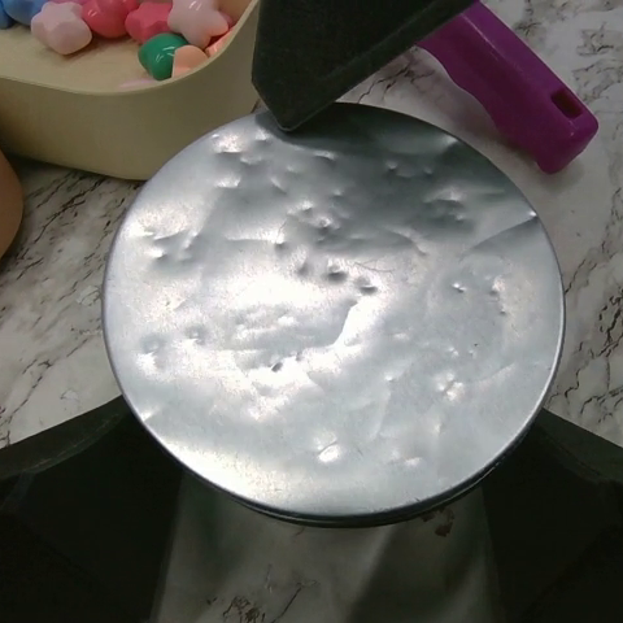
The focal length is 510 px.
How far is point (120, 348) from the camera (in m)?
0.084
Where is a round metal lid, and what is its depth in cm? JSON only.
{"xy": [332, 295], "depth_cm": 8.9}
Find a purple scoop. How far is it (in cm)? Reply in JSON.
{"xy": [528, 104], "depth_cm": 18.9}
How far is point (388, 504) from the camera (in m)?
0.075
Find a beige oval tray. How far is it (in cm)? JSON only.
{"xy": [56, 109], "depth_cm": 16.7}
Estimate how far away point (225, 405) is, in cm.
8.1
